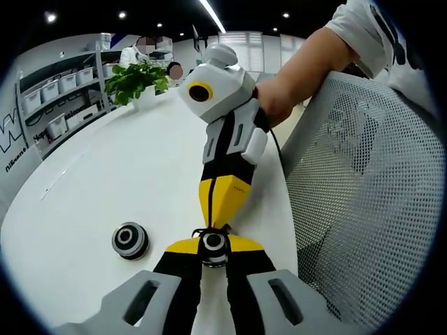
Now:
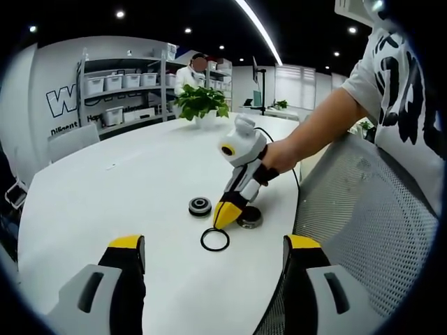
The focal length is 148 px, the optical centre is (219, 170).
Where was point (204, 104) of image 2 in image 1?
[138, 81]
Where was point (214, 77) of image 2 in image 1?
[154, 57]
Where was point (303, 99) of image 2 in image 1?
[250, 62]
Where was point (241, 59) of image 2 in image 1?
[181, 34]
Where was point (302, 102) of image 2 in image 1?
[250, 66]
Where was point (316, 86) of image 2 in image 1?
[263, 49]
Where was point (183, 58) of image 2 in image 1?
[119, 45]
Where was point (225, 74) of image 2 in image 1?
[165, 51]
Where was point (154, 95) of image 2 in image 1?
[94, 91]
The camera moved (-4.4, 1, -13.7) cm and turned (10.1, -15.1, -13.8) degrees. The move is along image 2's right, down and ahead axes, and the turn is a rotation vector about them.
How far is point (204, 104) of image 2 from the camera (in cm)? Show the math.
Same point in image 1: (138, 81)
Lens distortion: too large to triangulate
Depth by eye ≈ 84.2 cm
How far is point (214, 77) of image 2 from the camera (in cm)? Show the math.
Same point in image 1: (154, 57)
Lens distortion: too large to triangulate
Depth by eye ≈ 385.9 cm
